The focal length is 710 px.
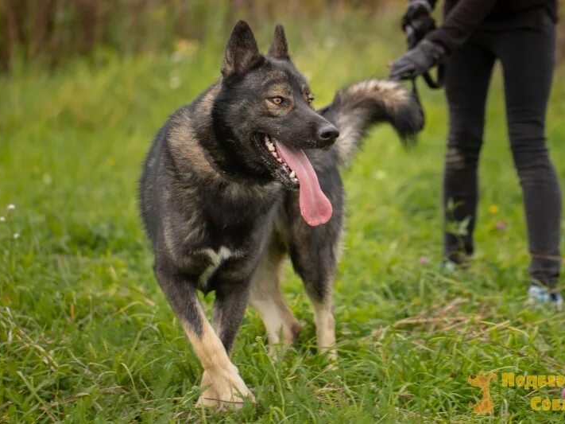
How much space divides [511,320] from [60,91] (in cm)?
663

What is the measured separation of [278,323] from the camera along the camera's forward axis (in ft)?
10.6

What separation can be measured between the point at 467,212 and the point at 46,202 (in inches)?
122

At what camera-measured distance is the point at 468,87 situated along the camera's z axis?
3.98 metres

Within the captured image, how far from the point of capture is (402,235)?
4.98 m

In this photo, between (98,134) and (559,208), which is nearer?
(559,208)

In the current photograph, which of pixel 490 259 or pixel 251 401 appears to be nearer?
pixel 251 401

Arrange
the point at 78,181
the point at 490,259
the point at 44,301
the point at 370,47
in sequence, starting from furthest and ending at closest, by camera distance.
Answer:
the point at 370,47 > the point at 78,181 > the point at 490,259 > the point at 44,301

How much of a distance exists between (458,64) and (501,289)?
129 cm

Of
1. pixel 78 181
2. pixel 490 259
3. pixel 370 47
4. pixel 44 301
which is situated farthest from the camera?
pixel 370 47

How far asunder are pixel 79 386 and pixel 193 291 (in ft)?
1.85

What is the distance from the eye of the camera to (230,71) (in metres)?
2.86

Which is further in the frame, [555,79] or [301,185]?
[555,79]

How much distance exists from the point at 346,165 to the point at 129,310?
130cm

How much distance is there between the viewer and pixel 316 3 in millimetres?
10775

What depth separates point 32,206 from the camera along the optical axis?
525 cm

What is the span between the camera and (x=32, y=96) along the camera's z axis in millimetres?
8397

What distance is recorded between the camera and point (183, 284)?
2791mm

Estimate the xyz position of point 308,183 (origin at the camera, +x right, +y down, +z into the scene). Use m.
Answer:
(0.10, -0.11, 2.74)

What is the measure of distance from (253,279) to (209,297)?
87cm

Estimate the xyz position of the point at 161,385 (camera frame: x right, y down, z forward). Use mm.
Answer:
(-456, 654, 2675)

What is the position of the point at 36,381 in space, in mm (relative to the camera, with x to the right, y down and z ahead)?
(-957, 660, 2771)

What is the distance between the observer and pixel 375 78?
366 cm
